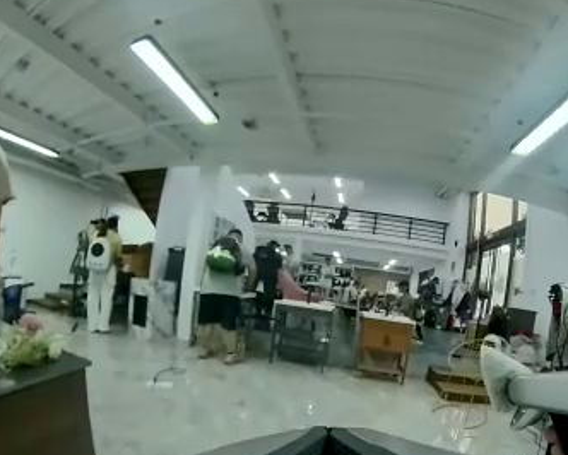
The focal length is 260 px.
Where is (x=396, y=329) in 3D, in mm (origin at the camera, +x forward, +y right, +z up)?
(2482, 1222, -1078)

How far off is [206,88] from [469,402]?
4231 mm

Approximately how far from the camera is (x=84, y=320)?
327.7 cm

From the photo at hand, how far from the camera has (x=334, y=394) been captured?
196.8 cm

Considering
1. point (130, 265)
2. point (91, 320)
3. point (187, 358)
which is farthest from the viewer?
point (130, 265)

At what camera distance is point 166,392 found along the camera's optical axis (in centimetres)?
167.3

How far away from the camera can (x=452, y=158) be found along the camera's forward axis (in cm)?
292.4

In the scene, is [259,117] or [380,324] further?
[259,117]

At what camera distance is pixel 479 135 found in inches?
91.64

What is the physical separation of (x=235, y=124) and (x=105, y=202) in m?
3.430

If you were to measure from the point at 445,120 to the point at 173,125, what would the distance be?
3222 millimetres

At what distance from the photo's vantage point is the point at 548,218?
297.6cm

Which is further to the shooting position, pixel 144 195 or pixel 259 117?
pixel 144 195

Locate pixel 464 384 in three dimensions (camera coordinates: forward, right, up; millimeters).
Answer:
(1990, 1933, -1595)

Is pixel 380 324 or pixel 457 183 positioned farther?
pixel 457 183

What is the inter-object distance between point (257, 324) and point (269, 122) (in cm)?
264.2

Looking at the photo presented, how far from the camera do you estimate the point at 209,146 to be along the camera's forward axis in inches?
153.30

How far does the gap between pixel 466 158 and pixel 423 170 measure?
56.4 centimetres

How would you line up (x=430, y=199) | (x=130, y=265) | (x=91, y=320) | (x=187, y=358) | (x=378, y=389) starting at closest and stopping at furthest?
(x=378, y=389)
(x=187, y=358)
(x=91, y=320)
(x=130, y=265)
(x=430, y=199)

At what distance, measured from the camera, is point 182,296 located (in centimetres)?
332.5

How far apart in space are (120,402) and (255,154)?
3235 mm

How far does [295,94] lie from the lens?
240.1cm

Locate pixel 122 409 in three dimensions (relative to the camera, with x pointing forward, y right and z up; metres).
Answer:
(1.322, -1.134, -1.112)
